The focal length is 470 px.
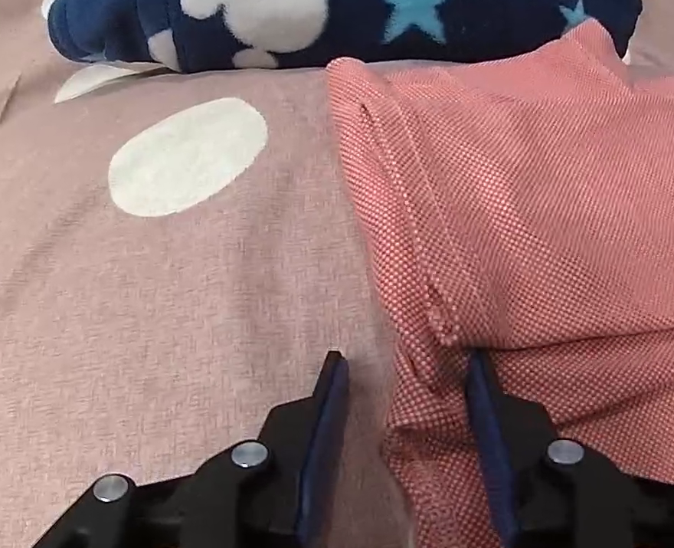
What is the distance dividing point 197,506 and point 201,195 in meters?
0.125

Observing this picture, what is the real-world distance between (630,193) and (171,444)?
175 mm

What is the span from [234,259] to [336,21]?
163 millimetres

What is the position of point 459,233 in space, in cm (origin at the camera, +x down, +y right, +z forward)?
(-1.2, 3.6, 13.5)

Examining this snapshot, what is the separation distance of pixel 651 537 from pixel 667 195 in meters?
0.143

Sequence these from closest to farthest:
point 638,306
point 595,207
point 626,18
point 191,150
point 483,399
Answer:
point 483,399
point 638,306
point 595,207
point 191,150
point 626,18

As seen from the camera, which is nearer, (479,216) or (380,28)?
(479,216)

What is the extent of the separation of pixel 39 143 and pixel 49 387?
15.2cm

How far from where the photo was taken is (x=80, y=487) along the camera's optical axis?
0.109 meters

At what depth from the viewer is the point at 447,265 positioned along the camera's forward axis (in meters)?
0.127

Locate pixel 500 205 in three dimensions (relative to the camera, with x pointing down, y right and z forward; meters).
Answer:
(-0.022, 0.052, 0.142)

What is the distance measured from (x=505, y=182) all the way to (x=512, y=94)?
0.069 m

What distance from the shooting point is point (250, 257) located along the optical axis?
0.153 meters

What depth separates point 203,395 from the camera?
0.411 ft

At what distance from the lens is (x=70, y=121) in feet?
0.740

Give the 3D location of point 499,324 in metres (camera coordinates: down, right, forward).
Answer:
(0.014, 0.043, 0.120)

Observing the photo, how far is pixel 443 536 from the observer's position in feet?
0.318

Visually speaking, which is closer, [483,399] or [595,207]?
[483,399]

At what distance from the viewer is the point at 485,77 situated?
20.7cm

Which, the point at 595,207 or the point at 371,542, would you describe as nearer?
the point at 371,542

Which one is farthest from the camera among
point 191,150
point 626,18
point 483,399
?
point 626,18

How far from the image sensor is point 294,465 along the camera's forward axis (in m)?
0.081

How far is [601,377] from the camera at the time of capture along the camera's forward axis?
11.5 cm
